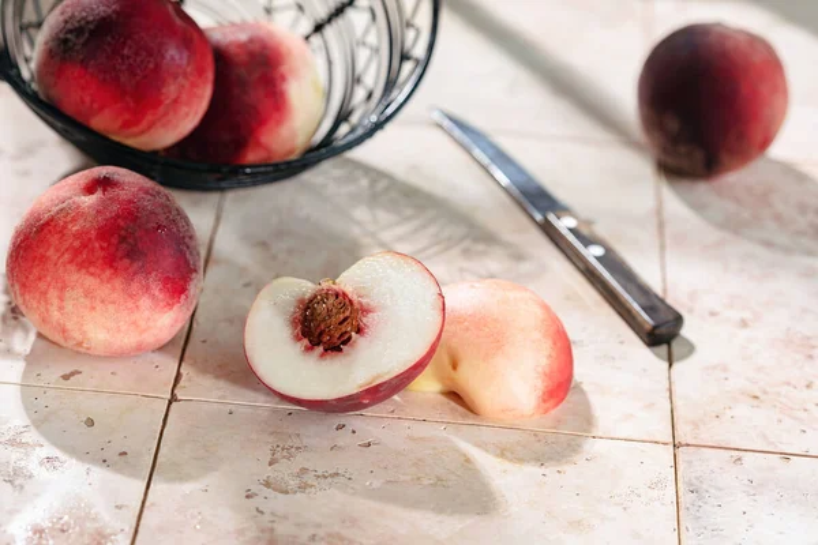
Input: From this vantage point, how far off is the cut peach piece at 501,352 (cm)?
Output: 58.1 centimeters
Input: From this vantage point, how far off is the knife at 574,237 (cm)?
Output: 66.6 centimeters
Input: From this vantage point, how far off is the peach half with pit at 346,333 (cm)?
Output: 56.9 centimeters
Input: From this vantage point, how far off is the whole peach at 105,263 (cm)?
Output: 56.7 centimeters
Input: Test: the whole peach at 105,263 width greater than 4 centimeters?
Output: Yes
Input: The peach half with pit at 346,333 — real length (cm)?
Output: 7.1 centimeters
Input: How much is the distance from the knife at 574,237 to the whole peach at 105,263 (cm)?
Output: 19.9 centimeters
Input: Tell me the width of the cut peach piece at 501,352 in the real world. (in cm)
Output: 5.2 centimeters
